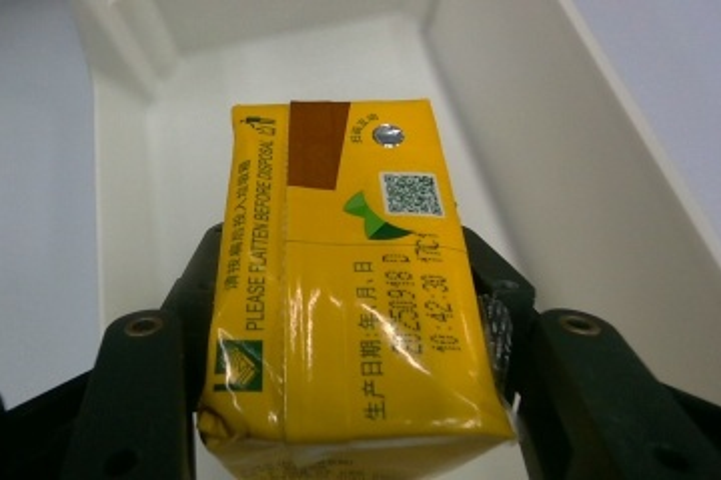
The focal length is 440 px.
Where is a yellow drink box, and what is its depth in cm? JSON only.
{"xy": [343, 301], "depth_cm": 7.2}
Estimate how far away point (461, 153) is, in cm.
22.9
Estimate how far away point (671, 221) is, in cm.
13.2
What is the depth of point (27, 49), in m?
0.285
